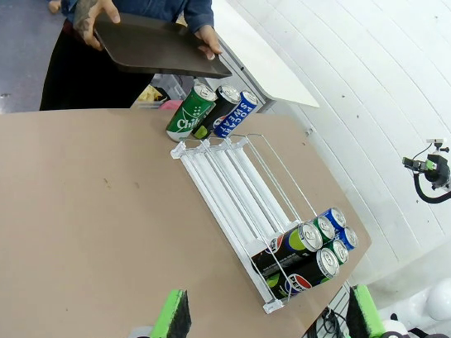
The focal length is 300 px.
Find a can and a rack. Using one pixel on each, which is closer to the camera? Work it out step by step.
Can: pixel (199, 102), depth ≈ 56.1 cm
Rack: pixel (247, 200), depth ≈ 67.3 cm
Comparison: 56.1 < 67.3
Closer: can
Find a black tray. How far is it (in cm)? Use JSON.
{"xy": [142, 45], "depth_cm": 67.0}
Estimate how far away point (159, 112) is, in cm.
65.8
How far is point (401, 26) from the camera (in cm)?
140.3
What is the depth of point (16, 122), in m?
0.415
